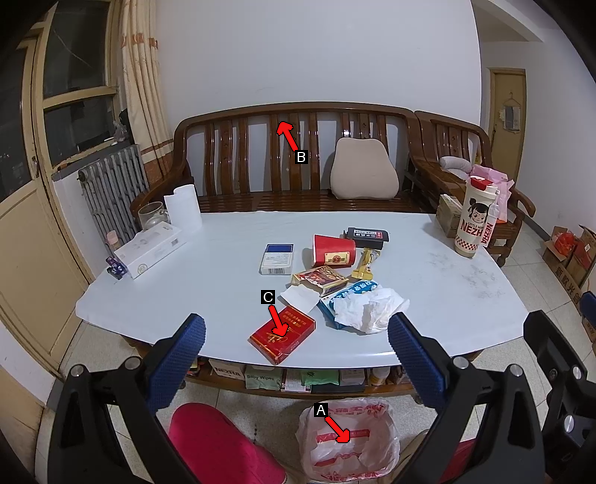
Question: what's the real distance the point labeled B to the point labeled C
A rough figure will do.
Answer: Approximately 1411 mm.

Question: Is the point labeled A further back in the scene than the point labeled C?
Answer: Yes.

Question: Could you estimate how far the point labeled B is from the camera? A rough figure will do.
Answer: Approximately 1354 mm.

